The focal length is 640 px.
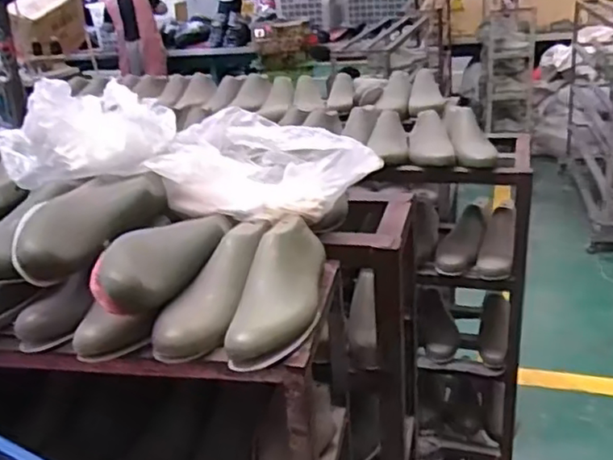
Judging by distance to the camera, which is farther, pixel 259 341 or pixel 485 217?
pixel 485 217

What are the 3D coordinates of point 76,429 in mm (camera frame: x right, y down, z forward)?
(-325, 282, 904)

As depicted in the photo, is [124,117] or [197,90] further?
[197,90]

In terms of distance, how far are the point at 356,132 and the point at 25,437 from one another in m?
0.830

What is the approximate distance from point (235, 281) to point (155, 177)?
0.678 feet

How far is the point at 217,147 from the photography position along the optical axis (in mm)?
969

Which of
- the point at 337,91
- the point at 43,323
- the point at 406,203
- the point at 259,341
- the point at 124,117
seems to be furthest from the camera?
the point at 337,91

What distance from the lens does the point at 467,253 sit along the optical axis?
130.3 centimetres

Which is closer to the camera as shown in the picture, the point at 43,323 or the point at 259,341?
the point at 259,341

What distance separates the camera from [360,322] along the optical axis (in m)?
1.088

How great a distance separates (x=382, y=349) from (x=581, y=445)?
1261mm

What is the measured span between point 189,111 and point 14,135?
2.015ft

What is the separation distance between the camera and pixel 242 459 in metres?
0.868

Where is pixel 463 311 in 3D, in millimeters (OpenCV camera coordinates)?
(406, 210, 1658)

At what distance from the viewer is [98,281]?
2.240ft

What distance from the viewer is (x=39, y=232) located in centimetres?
73.7

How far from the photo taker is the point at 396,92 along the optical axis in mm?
1666

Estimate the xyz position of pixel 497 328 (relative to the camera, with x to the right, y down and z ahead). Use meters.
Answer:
(0.407, 0.211, 1.367)

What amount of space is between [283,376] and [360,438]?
0.438m

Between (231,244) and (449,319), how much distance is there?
2.758ft

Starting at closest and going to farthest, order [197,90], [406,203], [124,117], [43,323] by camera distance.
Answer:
[43,323], [124,117], [406,203], [197,90]

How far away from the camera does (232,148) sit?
0.991 meters

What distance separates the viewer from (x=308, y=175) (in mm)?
955
